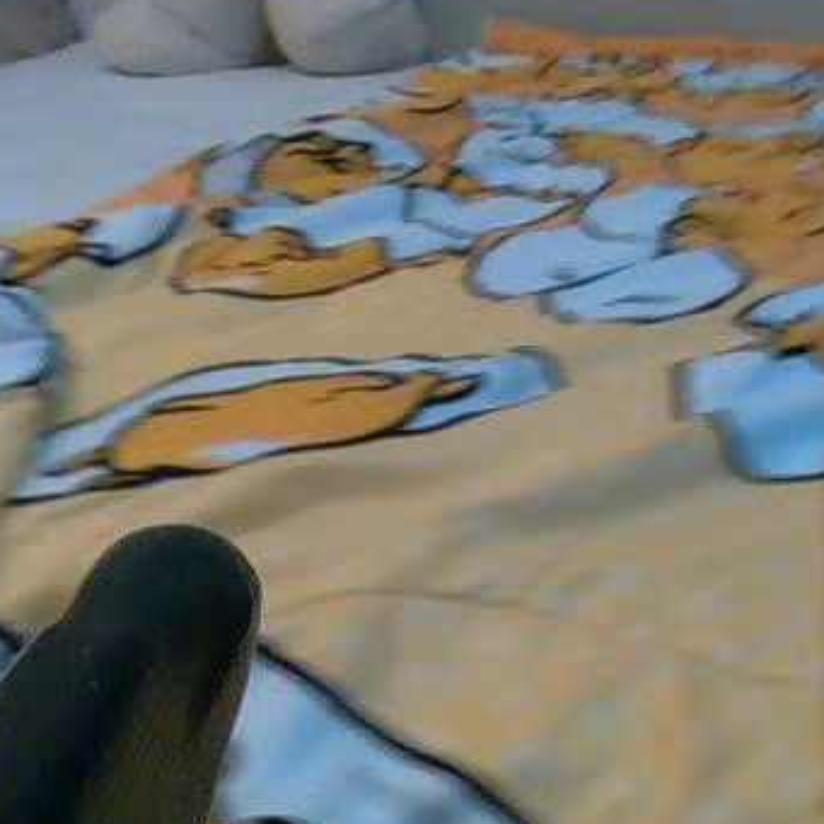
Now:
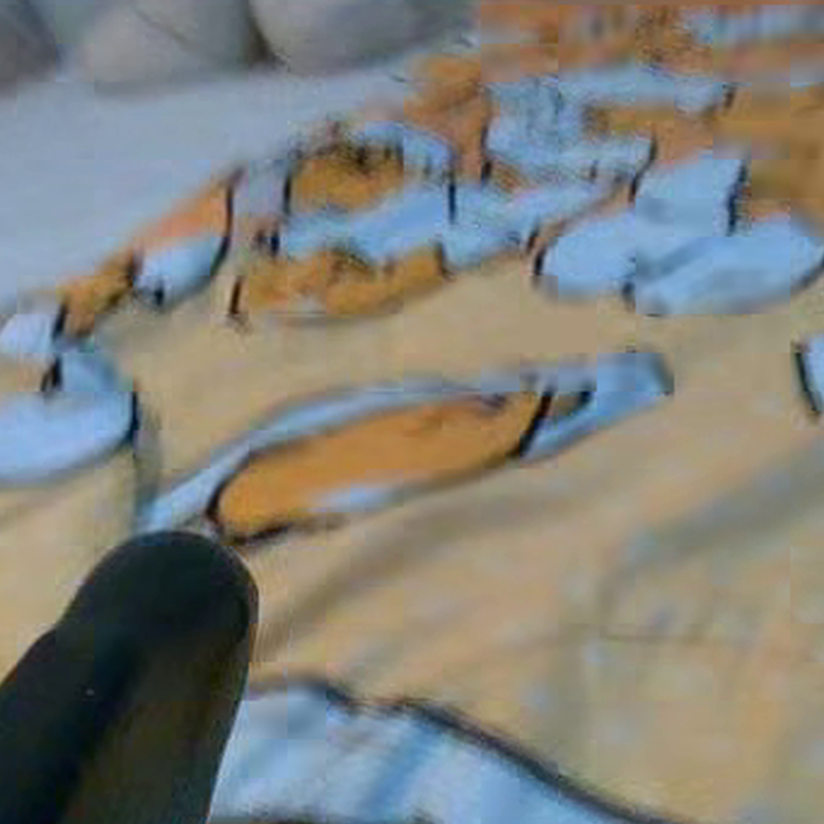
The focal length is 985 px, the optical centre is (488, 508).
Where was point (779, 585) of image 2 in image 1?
[603, 566]
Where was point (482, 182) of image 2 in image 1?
[441, 188]
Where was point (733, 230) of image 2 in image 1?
[661, 256]
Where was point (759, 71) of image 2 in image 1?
[731, 119]
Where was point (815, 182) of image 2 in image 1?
[751, 221]
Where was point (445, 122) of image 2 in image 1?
[423, 131]
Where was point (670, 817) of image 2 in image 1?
[449, 756]
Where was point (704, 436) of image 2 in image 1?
[574, 430]
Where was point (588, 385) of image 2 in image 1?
[482, 375]
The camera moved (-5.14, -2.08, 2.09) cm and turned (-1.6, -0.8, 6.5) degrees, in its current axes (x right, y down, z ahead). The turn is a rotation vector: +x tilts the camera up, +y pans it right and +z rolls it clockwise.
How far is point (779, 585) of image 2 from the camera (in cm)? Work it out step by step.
In image 1: (603, 566)
Lens distortion: small
Corrected for the turn = (603, 566) rotated by (1.6, 0.8, -6.5) degrees = (621, 524)
Shift in x = 621 − 779 = -158 px
Pixels from centre = 621 − 488 = 133 px
Depth = (focal length × move right − pixels from centre × move ahead) / shift = (985 × (-5.14) − 133 × 2.09) / (-158) = (-5062.9 − 277.97) / (-158) = -5340.87 / (-158) = 33.8 cm
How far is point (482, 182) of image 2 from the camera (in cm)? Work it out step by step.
In image 1: (441, 188)
Lens distortion: small
Corrected for the turn = (441, 188) rotated by (1.6, 0.8, -6.5) degrees = (417, 164)
Shift in x = 417 − 482 = -65 px
Pixels from centre = 417 − 488 = -71 px
Depth = (focal length × move right − pixels from centre × move ahead) / shift = (985 × (-5.14) − (-71) × 2.09) / (-65) = (-5062.9 − (-148.39)) / (-65) = -4914.51 / (-65) = 75.6 cm
